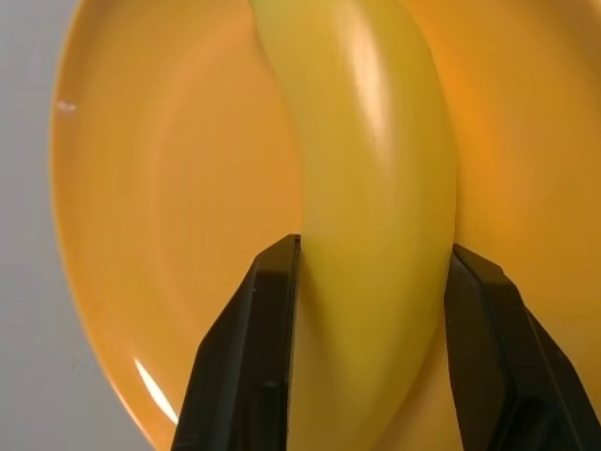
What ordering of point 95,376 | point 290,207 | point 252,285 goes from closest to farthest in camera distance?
point 252,285 → point 290,207 → point 95,376

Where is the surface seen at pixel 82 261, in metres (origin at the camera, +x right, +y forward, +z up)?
(-0.086, 0.213, -0.014)

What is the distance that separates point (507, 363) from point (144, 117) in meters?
0.152

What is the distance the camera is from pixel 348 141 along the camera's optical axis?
108 millimetres

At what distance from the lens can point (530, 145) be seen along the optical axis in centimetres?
11.8

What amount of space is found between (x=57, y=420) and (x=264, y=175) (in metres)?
0.196

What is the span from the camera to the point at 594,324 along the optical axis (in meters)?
0.115

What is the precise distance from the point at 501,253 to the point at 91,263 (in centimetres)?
15.6

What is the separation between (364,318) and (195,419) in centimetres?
4.8

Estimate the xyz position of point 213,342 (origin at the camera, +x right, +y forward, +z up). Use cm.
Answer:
(-1.5, 9.0, -2.0)

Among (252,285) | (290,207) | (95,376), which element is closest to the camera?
(252,285)

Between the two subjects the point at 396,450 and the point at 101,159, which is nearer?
the point at 396,450

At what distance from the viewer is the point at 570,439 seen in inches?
2.81

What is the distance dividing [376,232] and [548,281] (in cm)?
4.6

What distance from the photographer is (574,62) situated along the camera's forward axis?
4.31 inches

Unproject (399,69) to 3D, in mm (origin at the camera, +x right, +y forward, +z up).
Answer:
(20, 105, 31)

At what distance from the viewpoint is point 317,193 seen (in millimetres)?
116

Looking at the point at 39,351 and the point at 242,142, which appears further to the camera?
the point at 39,351

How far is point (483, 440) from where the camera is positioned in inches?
3.43

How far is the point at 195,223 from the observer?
18.6 centimetres

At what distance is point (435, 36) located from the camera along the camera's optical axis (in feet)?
0.420

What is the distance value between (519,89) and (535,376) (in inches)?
2.66
